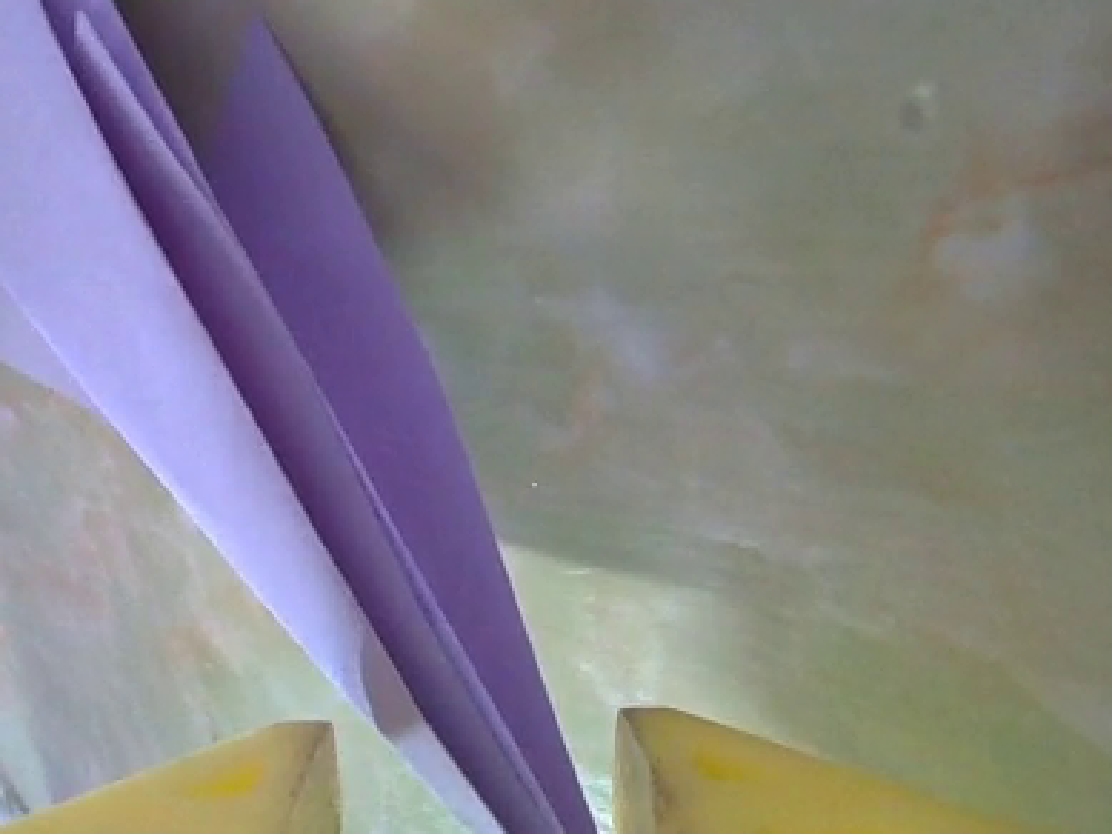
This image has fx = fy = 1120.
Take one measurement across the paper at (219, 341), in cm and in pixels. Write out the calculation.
Actual span ≈ 3.3 cm
Edges: (95, 404), (378, 262)
Span in the image = √((378 − 95)² + (404 − 262)²) = 317 px
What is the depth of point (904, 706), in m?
0.09
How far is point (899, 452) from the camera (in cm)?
7.7
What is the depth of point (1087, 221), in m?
0.06
